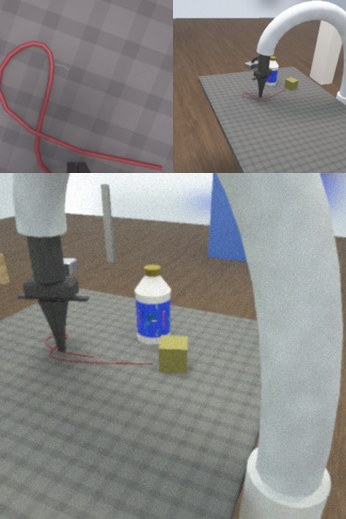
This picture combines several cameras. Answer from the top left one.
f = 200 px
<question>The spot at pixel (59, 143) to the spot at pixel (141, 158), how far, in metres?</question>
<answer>About 0.058 m.</answer>
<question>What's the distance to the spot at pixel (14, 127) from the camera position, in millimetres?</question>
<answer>About 131 mm.</answer>
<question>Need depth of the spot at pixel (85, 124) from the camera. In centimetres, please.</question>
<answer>About 13.7 cm.</answer>
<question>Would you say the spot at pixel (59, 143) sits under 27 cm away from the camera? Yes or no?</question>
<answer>Yes.</answer>
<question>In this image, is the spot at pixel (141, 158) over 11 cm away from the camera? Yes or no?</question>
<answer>Yes.</answer>
